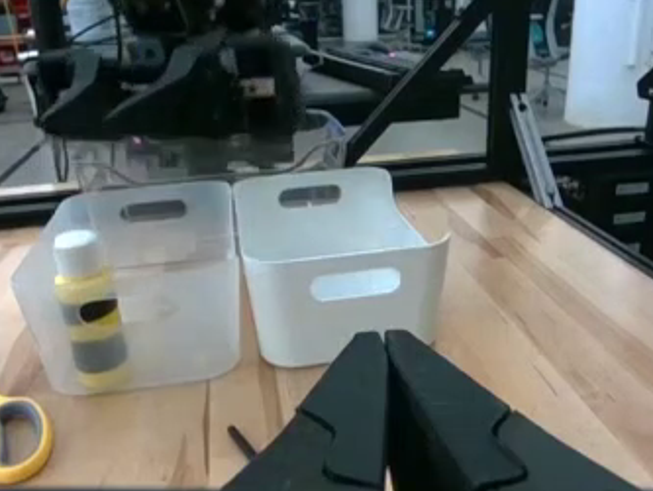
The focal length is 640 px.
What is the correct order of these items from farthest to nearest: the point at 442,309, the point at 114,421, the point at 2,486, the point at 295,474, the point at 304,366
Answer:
the point at 442,309 > the point at 304,366 > the point at 114,421 > the point at 2,486 > the point at 295,474

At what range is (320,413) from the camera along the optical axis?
0.07 metres

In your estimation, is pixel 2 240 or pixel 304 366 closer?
pixel 304 366

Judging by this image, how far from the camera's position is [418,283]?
41.3 cm

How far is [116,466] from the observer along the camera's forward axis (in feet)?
1.14

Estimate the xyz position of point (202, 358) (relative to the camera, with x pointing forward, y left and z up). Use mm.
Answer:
(418, 81, -74)

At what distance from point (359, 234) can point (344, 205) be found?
0.03 meters

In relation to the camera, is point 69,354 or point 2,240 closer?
point 69,354

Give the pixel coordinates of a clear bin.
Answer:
[150, 279]

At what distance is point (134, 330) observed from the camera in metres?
0.40

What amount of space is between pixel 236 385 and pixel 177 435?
56mm

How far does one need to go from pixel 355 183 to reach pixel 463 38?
10.53 inches

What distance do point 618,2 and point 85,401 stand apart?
448.4cm

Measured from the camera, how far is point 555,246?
1.970 feet

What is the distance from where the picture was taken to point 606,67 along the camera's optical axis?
421.3 cm

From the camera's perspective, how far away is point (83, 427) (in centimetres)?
38.2

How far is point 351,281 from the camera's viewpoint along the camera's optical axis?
416mm

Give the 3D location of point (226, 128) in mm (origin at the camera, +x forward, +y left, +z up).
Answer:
(401, 63, 74)
